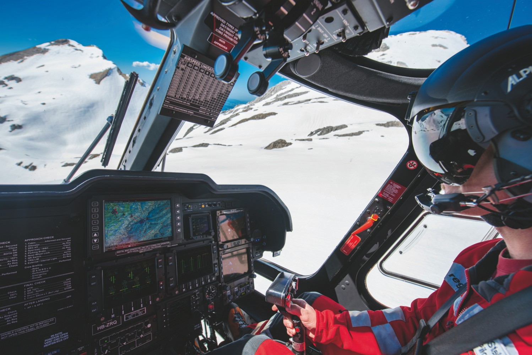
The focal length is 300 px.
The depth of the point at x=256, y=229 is 1.228 metres.
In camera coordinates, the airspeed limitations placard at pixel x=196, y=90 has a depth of 0.809 metres.
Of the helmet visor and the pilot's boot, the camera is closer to the helmet visor.
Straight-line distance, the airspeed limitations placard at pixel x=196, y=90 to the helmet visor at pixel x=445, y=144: 0.603 metres.
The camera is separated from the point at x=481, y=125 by 0.461 metres.
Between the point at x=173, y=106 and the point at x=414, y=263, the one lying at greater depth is the point at x=414, y=263.
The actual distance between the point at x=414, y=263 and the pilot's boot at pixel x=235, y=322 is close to 0.667 metres.
